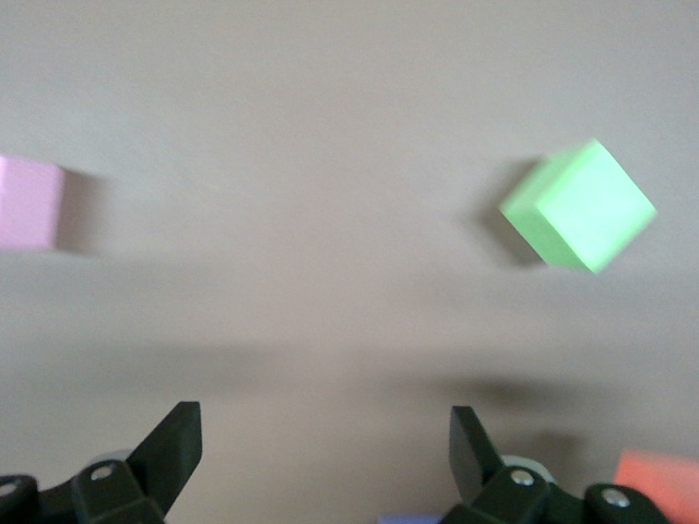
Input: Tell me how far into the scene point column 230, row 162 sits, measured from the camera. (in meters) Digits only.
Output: 0.311
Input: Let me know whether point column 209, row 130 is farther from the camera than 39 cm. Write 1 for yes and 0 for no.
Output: 0
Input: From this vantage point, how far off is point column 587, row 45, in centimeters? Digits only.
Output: 32.0
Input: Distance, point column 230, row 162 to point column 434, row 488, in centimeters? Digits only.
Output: 30.6
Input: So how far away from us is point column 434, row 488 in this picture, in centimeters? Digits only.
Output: 34.8
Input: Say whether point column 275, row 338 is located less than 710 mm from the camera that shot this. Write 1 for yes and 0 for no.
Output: 1
